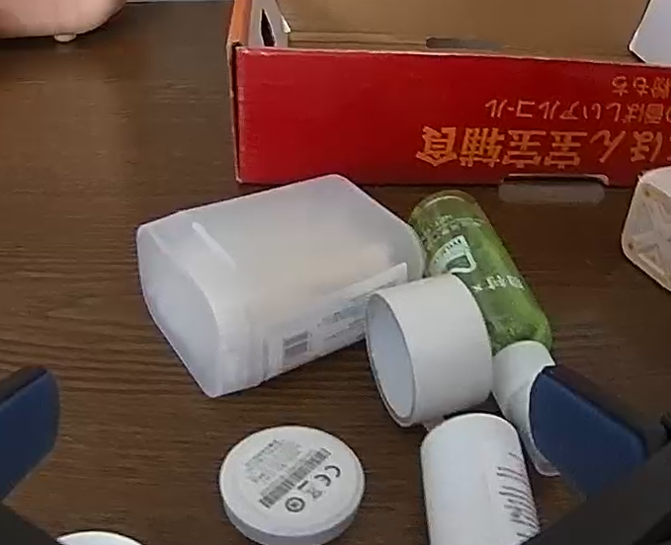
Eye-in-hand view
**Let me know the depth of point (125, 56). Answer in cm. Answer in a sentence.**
I'd estimate 50.3 centimeters.

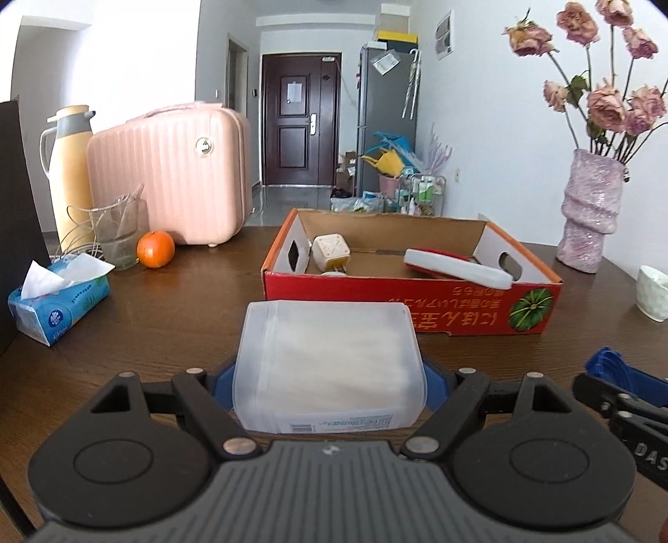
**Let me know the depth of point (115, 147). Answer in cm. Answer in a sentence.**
I'd estimate 40.7 centimeters.

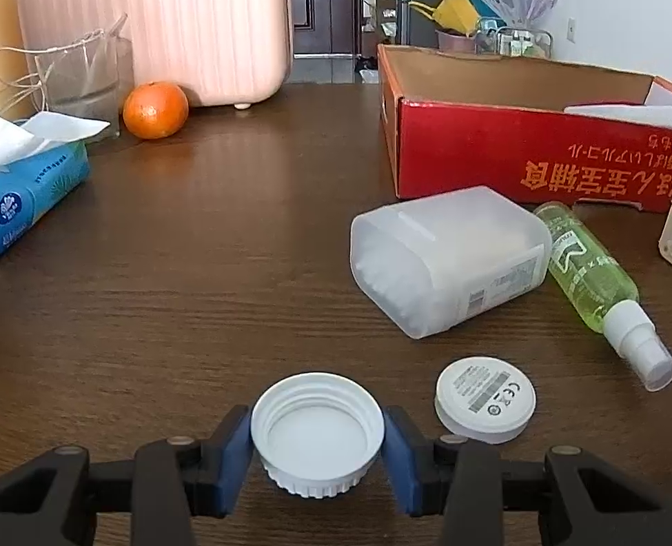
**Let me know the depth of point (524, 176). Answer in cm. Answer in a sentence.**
I'd estimate 33.6 centimeters.

